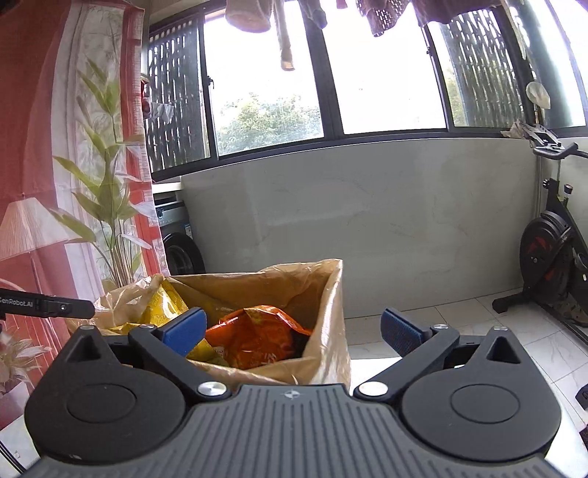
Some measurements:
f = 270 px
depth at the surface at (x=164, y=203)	1.35 m
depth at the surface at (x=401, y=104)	1.40 m
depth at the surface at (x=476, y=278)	1.42 m
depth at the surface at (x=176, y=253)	1.34 m
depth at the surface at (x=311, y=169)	1.42 m
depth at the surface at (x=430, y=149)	1.30 m
